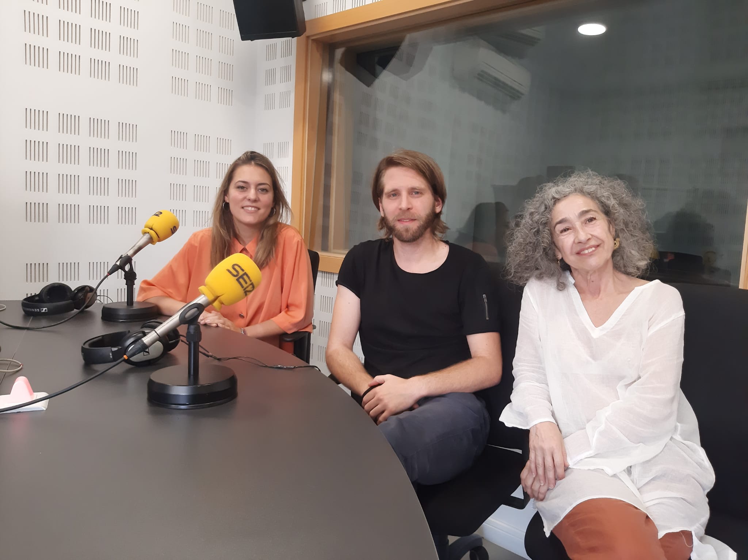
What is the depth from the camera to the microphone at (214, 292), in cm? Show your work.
Opposite edges: (129, 357), (252, 259)
True size parallel to the image plane ≈ 29.8 cm
Size in pixels = √((252 - 129)² + (357 - 259)²) = 157 px
Focal length ≈ 530 px
Depth = focal length · true size / size in pixels = 530 · 29.8 / 157 = 100.6 cm
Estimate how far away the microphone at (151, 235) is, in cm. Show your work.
Opposite edges: (107, 273), (178, 220)
True size parallel to the image plane ≈ 28.0 cm
Size in pixels = √((178 - 107)² + (273 - 220)²) = 89 px
Depth = focal length · true size / size in pixels = 530 · 28.0 / 89 = 166.7 cm
